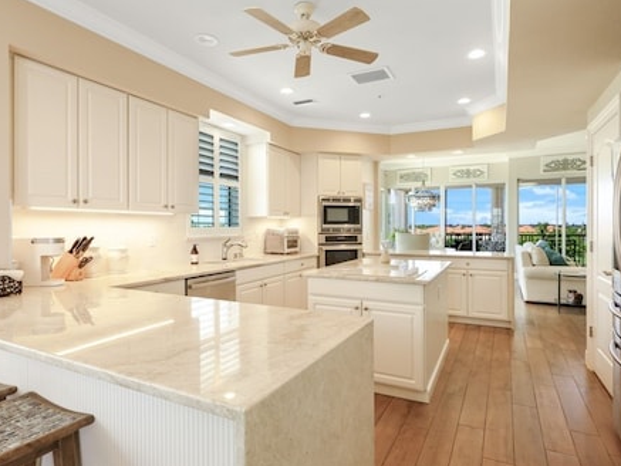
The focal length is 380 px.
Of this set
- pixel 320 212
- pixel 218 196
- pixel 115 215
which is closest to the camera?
pixel 115 215

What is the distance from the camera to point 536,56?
2.49 meters

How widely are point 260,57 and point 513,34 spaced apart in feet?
6.94

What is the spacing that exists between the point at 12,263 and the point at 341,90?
355 centimetres

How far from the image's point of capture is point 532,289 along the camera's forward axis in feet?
21.0

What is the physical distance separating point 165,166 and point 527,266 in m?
5.87

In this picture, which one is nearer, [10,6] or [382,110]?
[10,6]

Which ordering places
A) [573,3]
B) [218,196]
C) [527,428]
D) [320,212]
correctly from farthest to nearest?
[320,212], [218,196], [527,428], [573,3]

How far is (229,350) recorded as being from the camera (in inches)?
44.8

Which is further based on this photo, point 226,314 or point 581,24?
point 581,24

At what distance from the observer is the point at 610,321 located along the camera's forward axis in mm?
2878

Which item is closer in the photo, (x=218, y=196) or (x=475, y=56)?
(x=475, y=56)

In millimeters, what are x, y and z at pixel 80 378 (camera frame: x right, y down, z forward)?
(-769, 484, 1241)

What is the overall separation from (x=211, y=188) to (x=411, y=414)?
10.2 ft

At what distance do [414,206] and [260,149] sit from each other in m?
4.94

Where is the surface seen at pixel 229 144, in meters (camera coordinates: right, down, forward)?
(-1.03, -1.13, 4.75)

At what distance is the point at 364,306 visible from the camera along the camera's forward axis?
9.84ft

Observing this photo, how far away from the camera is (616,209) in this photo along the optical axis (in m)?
2.08

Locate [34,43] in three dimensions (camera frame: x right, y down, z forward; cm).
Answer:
(-175, -121, 234)

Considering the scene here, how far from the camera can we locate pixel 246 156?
5.08m

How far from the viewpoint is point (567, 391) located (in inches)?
120

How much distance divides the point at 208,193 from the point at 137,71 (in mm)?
1560

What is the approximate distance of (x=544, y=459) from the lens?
2160mm
